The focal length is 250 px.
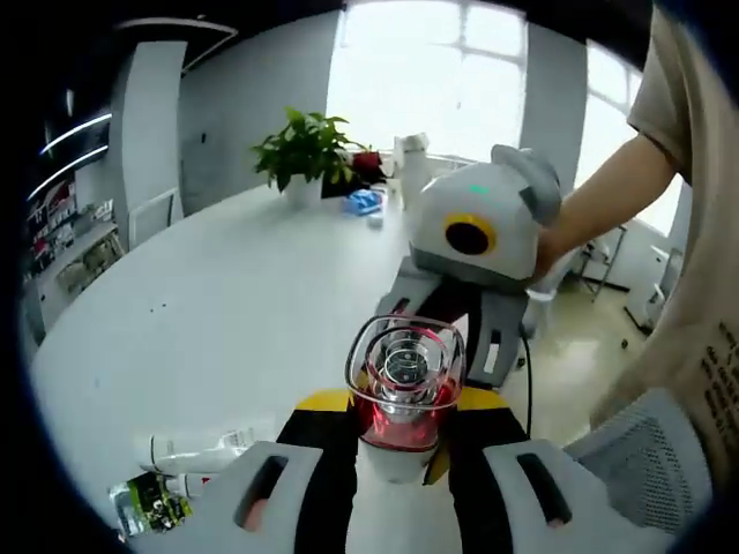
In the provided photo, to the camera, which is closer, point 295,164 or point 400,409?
point 400,409

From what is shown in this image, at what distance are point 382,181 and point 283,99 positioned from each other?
5.383 ft

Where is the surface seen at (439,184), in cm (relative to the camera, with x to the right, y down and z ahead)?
(2.2, -4.9, 11.2)

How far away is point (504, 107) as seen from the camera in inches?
59.35

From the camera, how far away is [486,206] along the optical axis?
0.104 metres

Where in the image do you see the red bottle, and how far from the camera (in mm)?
(403, 398), 79 mm

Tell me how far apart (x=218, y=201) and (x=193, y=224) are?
2149 millimetres

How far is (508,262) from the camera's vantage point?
11.9 centimetres

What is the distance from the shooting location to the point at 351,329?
330mm

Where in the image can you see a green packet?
[149,503]

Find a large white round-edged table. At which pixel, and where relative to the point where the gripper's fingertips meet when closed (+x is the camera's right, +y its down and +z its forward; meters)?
(221, 301), offset (-0.297, -0.019, 0.222)

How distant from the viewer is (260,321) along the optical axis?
12.72 inches

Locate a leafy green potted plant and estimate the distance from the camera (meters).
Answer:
[304, 155], 0.656 meters

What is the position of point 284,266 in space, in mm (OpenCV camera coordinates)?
(-221, -36, 459)

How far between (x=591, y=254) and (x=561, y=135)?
1.055 metres

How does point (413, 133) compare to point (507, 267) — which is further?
point (413, 133)

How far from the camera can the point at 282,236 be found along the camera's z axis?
58.6 centimetres

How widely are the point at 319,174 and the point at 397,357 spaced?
0.748m

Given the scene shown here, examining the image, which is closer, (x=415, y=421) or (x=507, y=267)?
(x=415, y=421)

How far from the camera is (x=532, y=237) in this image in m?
0.111

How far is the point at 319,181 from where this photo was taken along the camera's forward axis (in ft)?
2.611
